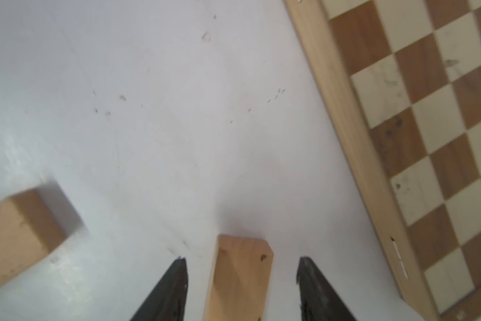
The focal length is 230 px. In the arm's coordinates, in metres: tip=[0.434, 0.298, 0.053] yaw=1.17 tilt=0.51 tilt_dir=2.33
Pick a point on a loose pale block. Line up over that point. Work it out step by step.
Loose pale block: at (241, 294)
Where the gripper would land: (236, 257)
Error right in the image ~ 0.002 m
Error up in the image ~ -0.015 m
Image right, in the arm's axes = (cos(yaw), sin(yaw)) = (cos(1.17), sin(1.17)) = (0.390, 0.921)
Image up, in the arm's axes = (-sin(yaw), cos(yaw)) = (-0.921, 0.390)
Move = error right * image right + error up * image up = 0.002 * (0.390, 0.921) + (-0.015) * (-0.921, 0.390) = (0.015, -0.004) m
Target = tip + move = (0.434, 0.298) + (0.015, -0.004) = (0.449, 0.294) m
Distance to move = sqrt(0.015**2 + (-0.004)**2) = 0.016 m
Lined up already (within 0.02 m)? 0.016 < 0.02, so yes
